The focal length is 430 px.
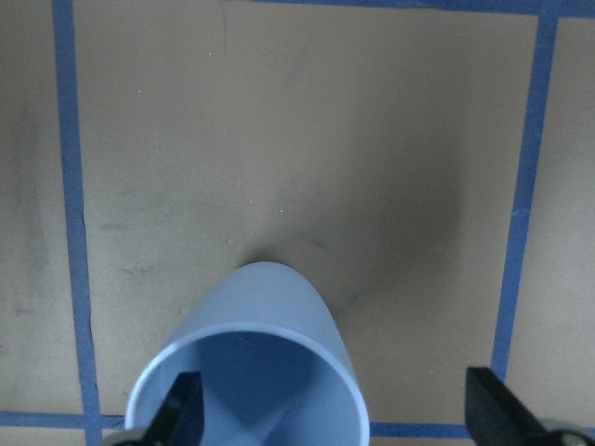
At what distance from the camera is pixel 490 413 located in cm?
12.6

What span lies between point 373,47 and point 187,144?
10.2cm

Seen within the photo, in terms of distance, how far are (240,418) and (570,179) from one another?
0.199m

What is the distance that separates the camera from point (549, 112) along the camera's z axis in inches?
8.39

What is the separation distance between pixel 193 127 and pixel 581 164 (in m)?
0.197

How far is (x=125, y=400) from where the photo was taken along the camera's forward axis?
0.245 metres

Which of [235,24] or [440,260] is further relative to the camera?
[440,260]

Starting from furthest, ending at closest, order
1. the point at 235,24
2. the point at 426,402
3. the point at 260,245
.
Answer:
the point at 426,402 > the point at 260,245 > the point at 235,24

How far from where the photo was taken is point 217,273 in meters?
0.230

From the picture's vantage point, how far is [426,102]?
0.212 metres

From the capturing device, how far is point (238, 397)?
0.200 m

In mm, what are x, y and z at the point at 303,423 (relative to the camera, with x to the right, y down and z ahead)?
(2, 85, 183)

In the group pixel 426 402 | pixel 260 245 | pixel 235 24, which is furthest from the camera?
pixel 426 402

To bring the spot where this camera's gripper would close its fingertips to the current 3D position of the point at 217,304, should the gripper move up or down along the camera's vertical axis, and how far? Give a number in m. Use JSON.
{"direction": "up", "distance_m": 0.029}

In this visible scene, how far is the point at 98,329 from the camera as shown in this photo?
0.774 feet

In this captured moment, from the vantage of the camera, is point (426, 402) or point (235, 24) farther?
point (426, 402)

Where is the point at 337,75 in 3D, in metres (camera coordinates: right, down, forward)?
(0.019, -0.072, 0.209)

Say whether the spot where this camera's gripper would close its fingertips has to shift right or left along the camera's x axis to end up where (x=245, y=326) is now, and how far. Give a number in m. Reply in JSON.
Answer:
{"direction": "left", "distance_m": 0.028}

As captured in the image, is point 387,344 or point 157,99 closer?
point 157,99

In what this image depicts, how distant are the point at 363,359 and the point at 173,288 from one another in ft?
0.366

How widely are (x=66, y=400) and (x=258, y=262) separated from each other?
5.46 inches

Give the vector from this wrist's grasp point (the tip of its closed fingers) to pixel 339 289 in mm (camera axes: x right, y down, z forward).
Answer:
(10, -23, 71)

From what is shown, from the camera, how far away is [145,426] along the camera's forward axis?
14.1cm

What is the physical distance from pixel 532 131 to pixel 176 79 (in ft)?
0.582

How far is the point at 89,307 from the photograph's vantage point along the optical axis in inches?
9.18

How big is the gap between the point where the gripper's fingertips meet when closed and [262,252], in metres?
0.085

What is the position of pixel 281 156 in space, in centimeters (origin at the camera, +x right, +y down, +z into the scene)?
(-0.9, -3.4, 21.7)
